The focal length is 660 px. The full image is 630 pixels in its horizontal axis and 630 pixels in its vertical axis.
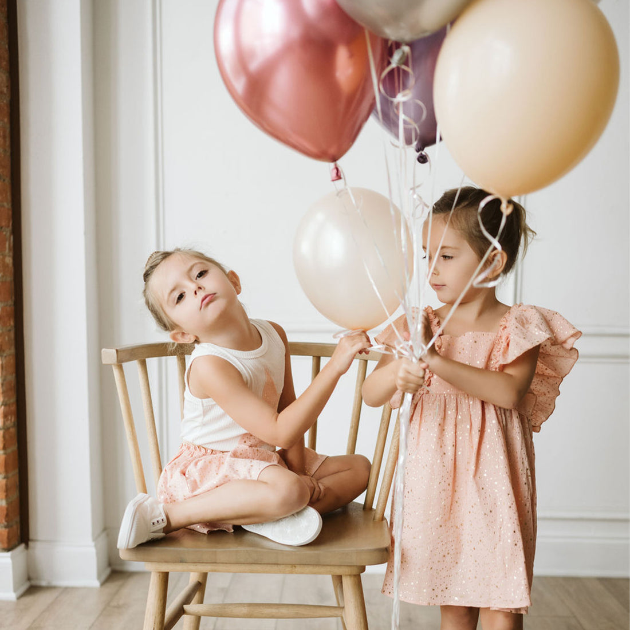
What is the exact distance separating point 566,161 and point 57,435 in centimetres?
158

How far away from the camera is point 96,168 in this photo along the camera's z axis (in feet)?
6.27

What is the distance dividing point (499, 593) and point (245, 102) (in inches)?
34.0

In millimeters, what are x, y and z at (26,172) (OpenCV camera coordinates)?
(-792, -393, 1808)

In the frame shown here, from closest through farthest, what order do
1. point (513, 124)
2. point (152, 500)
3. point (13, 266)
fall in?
point (513, 124) → point (152, 500) → point (13, 266)

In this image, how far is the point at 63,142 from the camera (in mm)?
1803

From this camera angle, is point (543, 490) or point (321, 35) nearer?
point (321, 35)

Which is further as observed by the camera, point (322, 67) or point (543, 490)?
point (543, 490)

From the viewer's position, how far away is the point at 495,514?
1106mm

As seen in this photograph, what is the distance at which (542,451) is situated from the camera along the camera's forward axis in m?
1.93

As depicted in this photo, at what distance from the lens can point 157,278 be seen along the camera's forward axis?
1209 millimetres

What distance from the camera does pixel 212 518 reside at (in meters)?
1.06

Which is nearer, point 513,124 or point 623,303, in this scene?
point 513,124

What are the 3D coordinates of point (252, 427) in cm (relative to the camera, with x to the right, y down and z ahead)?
(-10, 19, 109)

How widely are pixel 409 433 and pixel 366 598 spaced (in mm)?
822

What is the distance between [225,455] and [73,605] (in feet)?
2.97

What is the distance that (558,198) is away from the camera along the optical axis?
74.6 inches

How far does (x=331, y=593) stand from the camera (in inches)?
70.8

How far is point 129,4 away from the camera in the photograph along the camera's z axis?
6.15 feet

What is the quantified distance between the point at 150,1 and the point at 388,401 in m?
1.38

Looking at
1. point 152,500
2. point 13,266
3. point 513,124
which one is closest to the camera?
point 513,124

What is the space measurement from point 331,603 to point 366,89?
4.49 feet

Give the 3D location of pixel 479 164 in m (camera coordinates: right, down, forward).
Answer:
(0.20, -0.18, 0.78)
